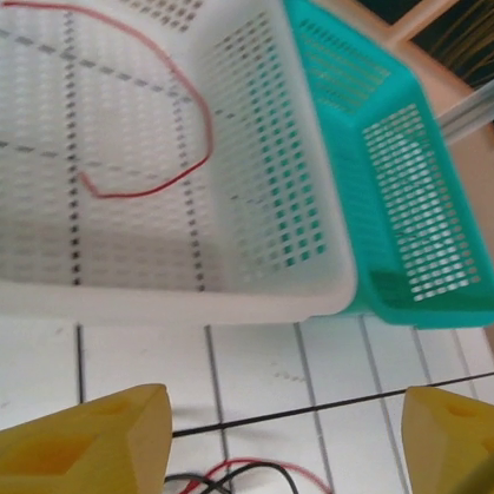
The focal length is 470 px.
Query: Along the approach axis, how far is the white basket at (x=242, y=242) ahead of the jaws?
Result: Something like 28.4 centimetres.
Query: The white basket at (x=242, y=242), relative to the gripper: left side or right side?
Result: I'd say left.
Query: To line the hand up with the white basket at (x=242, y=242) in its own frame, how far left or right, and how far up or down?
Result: Move 3.4 centimetres left and 10.6 centimetres down.
